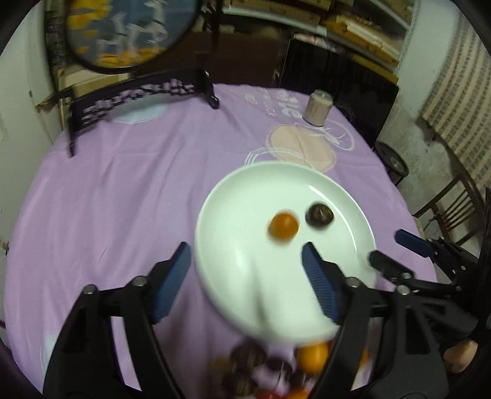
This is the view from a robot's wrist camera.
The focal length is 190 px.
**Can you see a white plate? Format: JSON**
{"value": true}

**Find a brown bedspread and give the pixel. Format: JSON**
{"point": null}

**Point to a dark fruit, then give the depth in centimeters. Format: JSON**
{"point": [319, 215], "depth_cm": 25}

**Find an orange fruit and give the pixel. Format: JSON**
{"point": [283, 228]}

